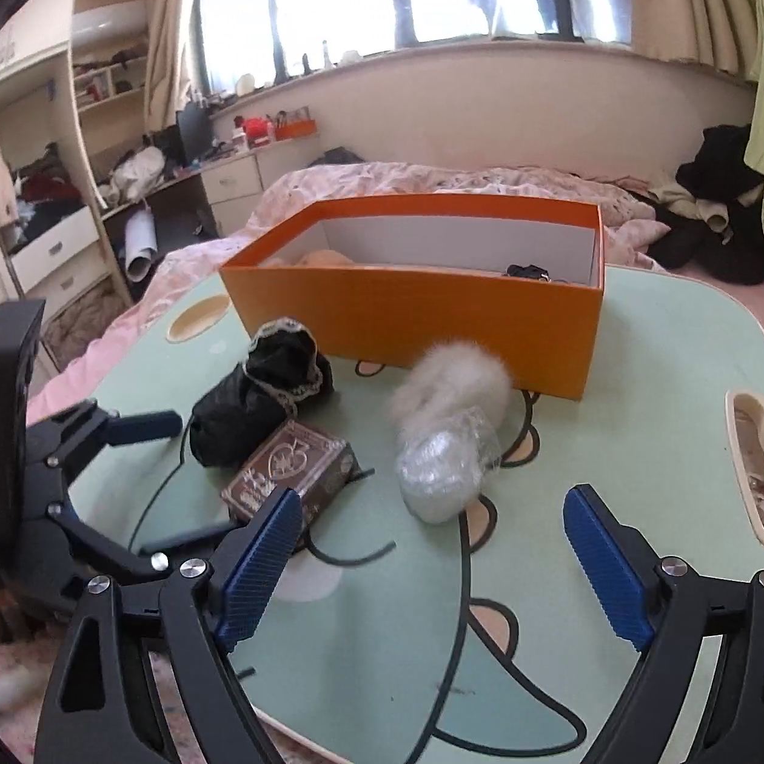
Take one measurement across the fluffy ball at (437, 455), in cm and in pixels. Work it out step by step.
Physical size: about 7.9 cm
Endpoints: (422, 520), (465, 341)
Size in the image = sqrt((465 - 422)^2 + (520 - 341)^2) = 184 px
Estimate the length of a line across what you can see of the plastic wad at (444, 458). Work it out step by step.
Physical size: about 3.2 cm
Endpoints: (425, 430), (471, 499)
Size in the image = sqrt((471 - 425)^2 + (499 - 430)^2) = 83 px
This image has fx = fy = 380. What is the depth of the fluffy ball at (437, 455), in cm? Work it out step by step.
Distance from the camera = focal length * physical size / size in the image = 380 * 7.9 / 184 = 16.3 cm
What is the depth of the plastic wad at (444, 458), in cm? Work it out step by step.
Distance from the camera = focal length * physical size / size in the image = 380 * 3.2 / 83 = 14.7 cm
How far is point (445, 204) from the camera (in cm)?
26.4
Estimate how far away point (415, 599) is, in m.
0.127
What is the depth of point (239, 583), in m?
0.065
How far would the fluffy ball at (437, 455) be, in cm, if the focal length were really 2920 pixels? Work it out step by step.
Distance from the camera = focal length * physical size / size in the image = 2920 * 7.9 / 184 = 125.4 cm
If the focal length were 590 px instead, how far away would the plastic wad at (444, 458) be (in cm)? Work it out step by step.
Distance from the camera = focal length * physical size / size in the image = 590 * 3.2 / 83 = 22.7 cm
